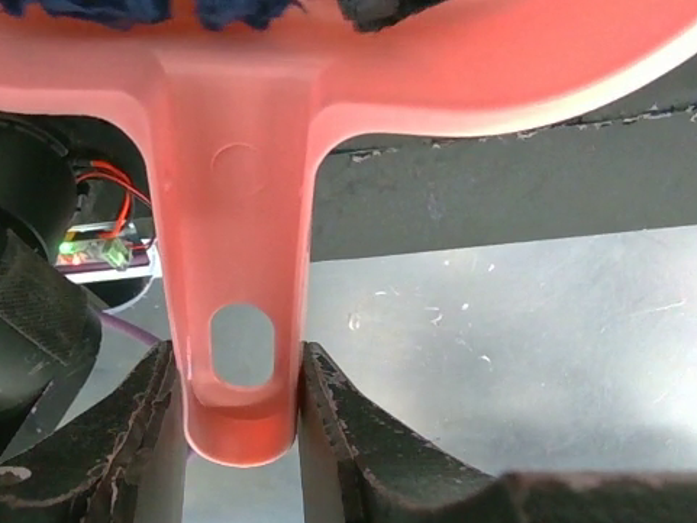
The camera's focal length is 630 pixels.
### Is the surface at [338, 2] more in the foreground than the surface at [25, 348]?
yep

### Estimate depth: the surface at [52, 118].
0.258 m

### Next: the surface at [680, 428] or the surface at [197, 203], which is closer to the camera?
the surface at [197, 203]

